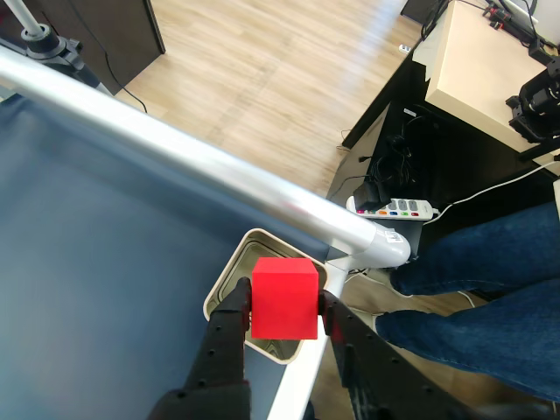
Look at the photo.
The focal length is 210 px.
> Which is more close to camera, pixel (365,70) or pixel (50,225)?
Looks like pixel (50,225).
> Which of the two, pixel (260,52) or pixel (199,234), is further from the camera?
Pixel (260,52), I'd say.
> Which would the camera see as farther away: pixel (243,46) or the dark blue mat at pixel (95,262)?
Looks like pixel (243,46).
